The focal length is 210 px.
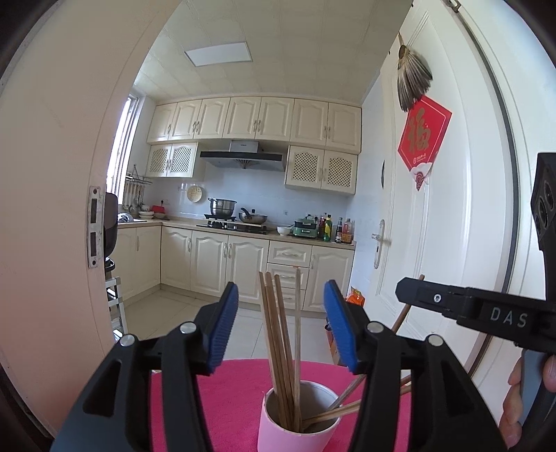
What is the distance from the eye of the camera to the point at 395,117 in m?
0.849

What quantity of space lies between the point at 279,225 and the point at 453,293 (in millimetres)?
2397

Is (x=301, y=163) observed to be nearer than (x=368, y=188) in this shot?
No

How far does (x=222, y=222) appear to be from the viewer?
7.288ft

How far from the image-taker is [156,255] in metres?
2.031

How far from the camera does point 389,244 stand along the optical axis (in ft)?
2.959

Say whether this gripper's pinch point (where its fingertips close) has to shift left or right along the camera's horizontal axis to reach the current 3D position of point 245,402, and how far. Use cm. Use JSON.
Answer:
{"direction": "left", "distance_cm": 5.2}

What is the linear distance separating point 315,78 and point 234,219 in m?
1.749

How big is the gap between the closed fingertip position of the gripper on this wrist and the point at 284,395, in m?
0.148

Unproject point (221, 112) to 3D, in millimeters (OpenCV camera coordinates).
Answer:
(-660, -1361, 2096)

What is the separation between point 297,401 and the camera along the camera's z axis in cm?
17.6

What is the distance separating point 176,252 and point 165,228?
0.966ft

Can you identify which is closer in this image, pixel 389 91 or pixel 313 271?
pixel 389 91

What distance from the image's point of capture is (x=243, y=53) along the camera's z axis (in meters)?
1.334

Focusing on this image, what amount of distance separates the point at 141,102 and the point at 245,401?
9.786 ft

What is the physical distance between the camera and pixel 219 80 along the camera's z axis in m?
1.768

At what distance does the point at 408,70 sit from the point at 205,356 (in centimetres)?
102.8

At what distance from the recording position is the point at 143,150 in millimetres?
2169

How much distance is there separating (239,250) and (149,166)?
168.6cm

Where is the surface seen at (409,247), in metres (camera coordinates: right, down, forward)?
(0.495, 0.055, 0.706)

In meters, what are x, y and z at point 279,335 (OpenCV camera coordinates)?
(0.000, 0.110, 0.212)

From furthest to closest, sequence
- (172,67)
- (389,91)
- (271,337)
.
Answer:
(172,67) > (389,91) > (271,337)

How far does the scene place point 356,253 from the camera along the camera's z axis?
189.9 cm

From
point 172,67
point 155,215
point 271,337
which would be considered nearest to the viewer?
point 271,337

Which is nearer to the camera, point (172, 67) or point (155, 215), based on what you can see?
point (172, 67)

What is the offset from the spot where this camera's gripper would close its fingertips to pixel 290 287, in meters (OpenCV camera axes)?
(0.109, 0.503, 1.909)

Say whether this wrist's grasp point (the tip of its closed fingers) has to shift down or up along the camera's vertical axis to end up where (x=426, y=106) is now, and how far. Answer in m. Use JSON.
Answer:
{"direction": "up", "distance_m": 0.492}
